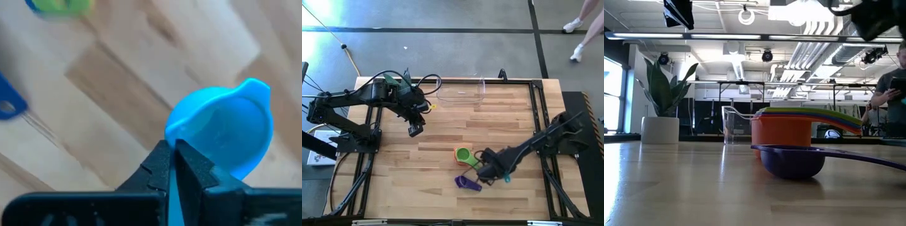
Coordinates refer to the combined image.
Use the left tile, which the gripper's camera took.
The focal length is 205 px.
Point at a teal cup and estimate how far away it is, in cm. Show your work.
Position in the image: (224, 134)
Edges: (183, 99), (270, 139)
Apparent size = √((270 - 183)² + (139 - 99)²) = 96 px
Physical size ≈ 5.7 cm
Depth = focal length · physical size / apparent size = 205 · 5.7 / 96 = 12.2 cm
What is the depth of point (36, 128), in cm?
17.1
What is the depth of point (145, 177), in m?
0.066
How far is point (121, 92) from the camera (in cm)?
17.1
